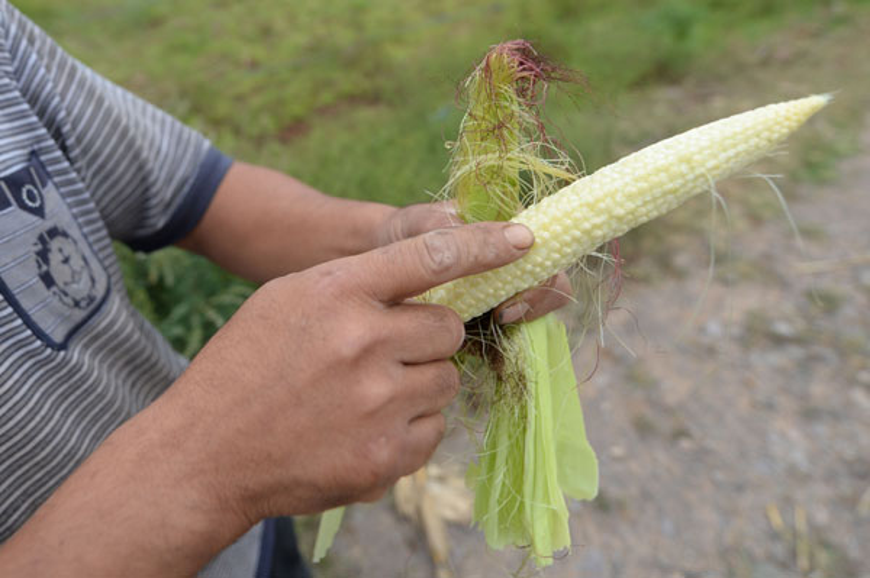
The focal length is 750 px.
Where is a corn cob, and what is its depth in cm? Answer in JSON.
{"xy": [628, 199], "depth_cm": 30.1}
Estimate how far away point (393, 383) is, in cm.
28.6
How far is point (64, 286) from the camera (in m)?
0.324
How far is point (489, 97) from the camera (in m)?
0.330
